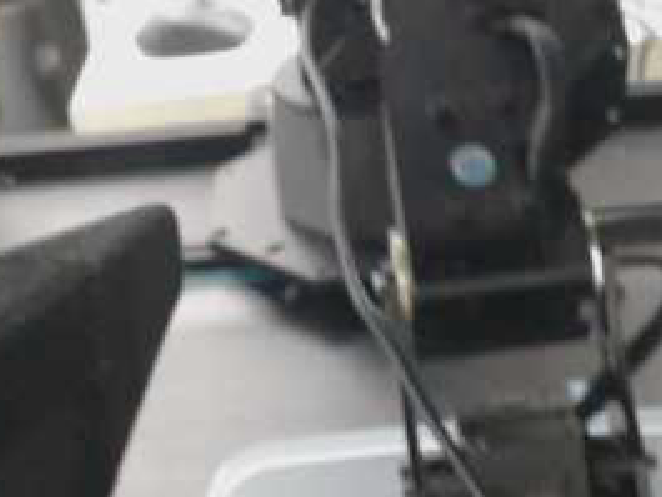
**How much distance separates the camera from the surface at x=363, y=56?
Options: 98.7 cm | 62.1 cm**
62.1 cm

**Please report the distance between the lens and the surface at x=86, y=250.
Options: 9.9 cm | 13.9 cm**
13.9 cm

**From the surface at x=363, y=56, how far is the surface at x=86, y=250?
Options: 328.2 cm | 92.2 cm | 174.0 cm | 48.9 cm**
48.9 cm

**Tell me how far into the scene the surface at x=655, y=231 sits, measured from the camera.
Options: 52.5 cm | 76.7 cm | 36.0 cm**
76.7 cm

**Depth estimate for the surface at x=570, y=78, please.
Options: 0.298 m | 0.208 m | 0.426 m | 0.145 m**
0.426 m

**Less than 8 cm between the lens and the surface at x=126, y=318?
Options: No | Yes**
No

